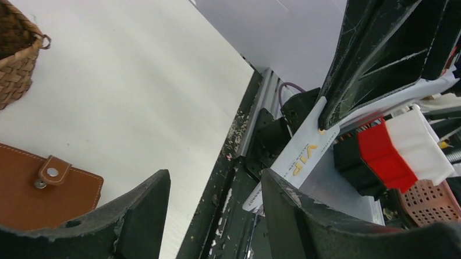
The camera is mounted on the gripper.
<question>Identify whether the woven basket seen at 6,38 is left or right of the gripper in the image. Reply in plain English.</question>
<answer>I'd say left.</answer>
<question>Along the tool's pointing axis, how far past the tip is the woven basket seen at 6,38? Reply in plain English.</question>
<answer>14.1 centimeters.</answer>
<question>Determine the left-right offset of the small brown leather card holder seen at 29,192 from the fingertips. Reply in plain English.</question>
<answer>Around 16.2 centimeters to the left.</answer>
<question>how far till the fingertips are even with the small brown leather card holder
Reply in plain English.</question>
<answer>About 2.3 centimeters, forward only.</answer>
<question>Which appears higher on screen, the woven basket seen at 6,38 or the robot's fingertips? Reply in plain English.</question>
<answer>The woven basket seen at 6,38 is higher in the picture.</answer>
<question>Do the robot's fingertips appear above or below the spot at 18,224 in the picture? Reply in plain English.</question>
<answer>In the picture, the robot's fingertips are above the spot at 18,224.</answer>
